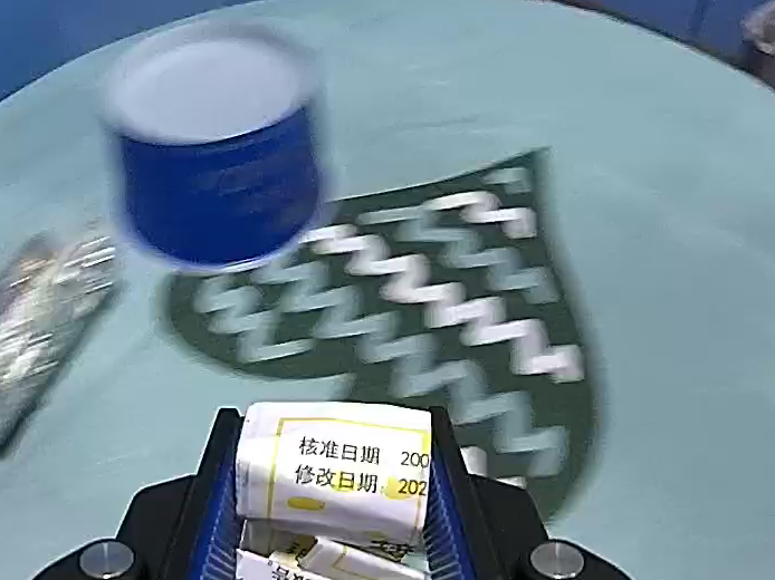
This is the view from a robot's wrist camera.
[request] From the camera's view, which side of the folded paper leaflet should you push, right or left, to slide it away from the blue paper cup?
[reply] left
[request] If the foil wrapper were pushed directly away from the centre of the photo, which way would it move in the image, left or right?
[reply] left
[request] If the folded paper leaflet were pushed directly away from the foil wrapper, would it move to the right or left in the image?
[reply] right
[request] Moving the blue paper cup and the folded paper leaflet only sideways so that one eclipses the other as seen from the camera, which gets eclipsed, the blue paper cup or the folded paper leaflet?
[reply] the blue paper cup
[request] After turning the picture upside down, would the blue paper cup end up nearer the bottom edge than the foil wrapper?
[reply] yes
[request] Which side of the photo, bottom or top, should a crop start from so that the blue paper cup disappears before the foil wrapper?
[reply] top
